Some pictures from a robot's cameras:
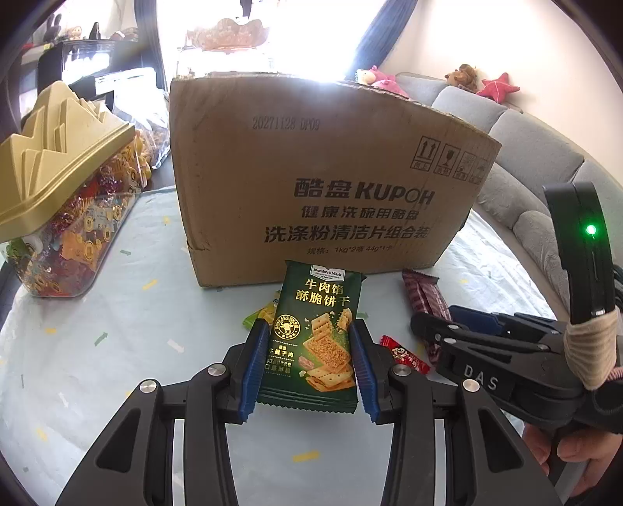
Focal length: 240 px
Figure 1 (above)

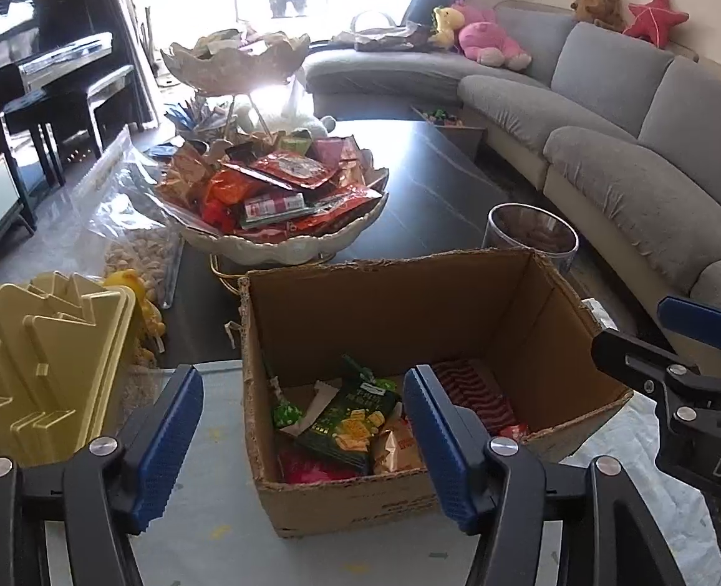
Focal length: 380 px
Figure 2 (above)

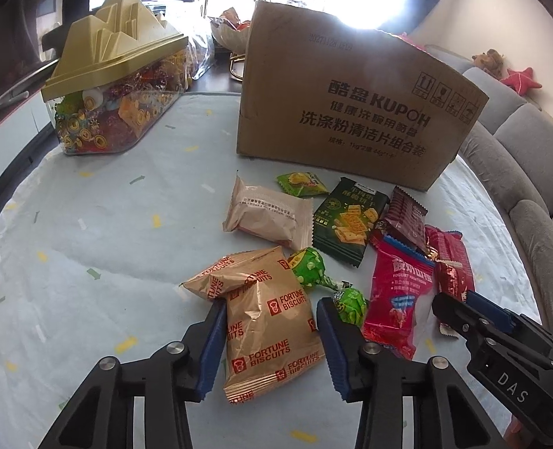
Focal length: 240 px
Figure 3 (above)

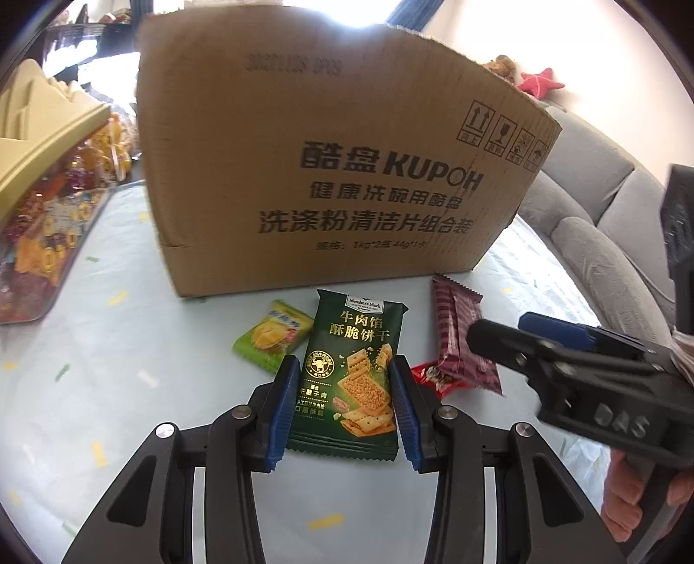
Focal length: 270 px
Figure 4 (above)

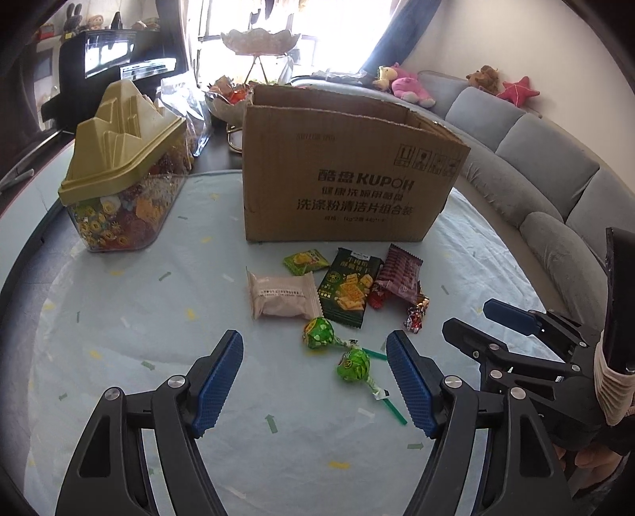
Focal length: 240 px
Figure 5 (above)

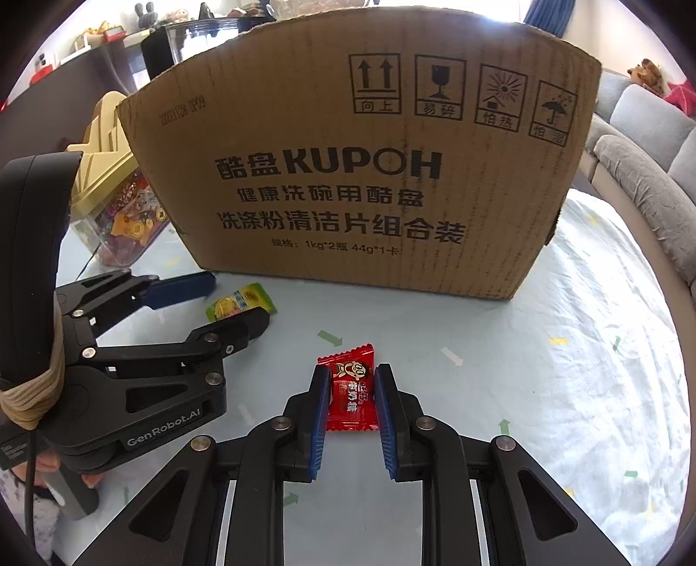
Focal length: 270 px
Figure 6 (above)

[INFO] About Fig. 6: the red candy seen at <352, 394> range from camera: 0.11 meters
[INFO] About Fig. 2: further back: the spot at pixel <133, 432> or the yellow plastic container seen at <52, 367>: the yellow plastic container seen at <52, 367>
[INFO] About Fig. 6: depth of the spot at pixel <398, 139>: 0.09 meters
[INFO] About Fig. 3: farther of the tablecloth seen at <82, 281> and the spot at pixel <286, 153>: the spot at pixel <286, 153>
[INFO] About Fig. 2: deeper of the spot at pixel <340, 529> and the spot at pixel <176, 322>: the spot at pixel <176, 322>
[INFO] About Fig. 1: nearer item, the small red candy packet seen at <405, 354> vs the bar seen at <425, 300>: the small red candy packet
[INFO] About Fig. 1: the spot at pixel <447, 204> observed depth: 0.17 meters
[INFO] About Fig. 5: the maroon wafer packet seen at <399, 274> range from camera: 0.24 meters
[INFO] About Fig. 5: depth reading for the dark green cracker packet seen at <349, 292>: 0.22 meters
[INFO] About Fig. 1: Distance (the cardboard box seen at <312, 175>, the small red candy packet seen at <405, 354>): 0.13 meters
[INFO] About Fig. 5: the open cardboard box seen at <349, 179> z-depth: 0.22 meters
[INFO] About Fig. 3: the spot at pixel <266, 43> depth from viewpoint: 0.14 meters
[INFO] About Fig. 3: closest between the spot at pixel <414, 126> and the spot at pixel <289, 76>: the spot at pixel <289, 76>
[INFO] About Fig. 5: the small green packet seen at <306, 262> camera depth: 0.24 meters
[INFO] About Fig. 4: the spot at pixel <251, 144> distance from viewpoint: 0.08 meters
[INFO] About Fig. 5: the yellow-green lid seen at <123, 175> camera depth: 0.17 meters
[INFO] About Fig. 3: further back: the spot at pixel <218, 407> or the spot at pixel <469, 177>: the spot at pixel <469, 177>
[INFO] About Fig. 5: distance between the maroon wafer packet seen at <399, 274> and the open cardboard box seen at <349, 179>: 0.11 meters
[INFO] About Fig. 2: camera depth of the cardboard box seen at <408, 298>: 0.29 meters
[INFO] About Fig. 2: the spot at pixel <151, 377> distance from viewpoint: 0.32 meters
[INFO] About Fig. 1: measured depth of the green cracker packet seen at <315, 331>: 0.12 meters
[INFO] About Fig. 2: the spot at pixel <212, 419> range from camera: 0.32 meters
